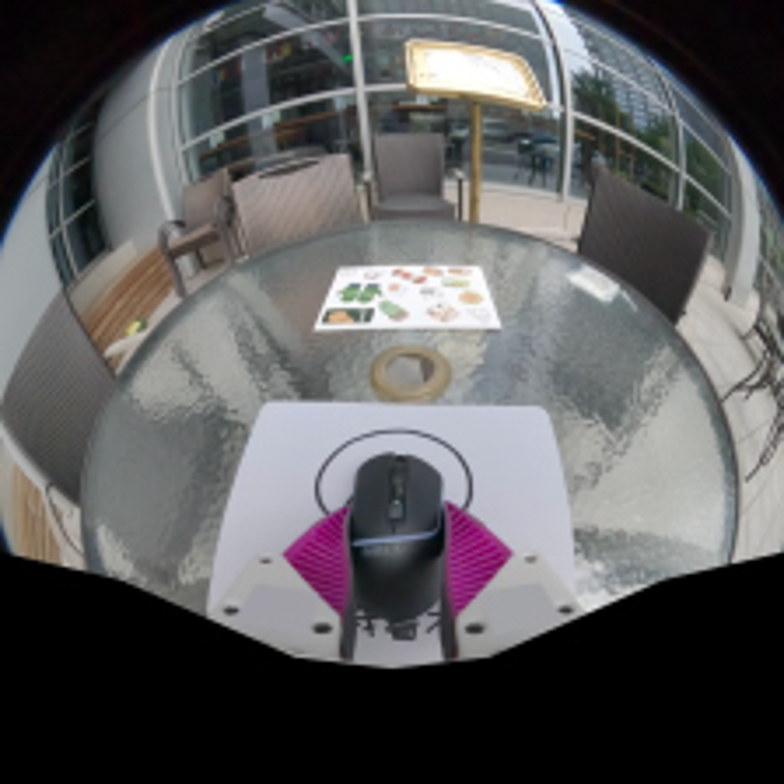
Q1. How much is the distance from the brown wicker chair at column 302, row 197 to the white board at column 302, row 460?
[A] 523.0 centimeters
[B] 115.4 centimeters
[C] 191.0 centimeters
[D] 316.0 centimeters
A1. B

